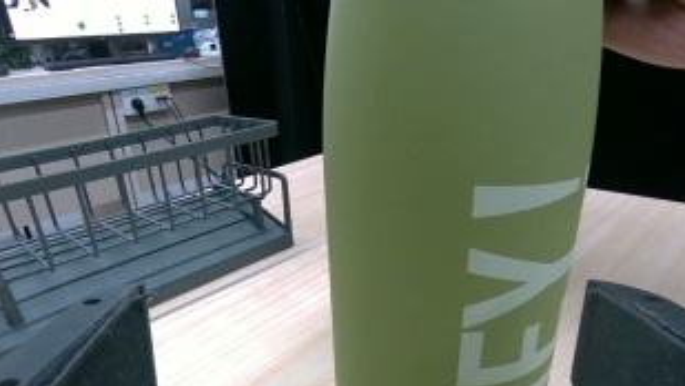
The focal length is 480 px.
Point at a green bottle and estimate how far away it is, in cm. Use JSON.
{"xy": [464, 76], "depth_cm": 9.4}
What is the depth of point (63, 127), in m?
1.483
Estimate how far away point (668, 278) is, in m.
0.327
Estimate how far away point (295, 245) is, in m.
0.416
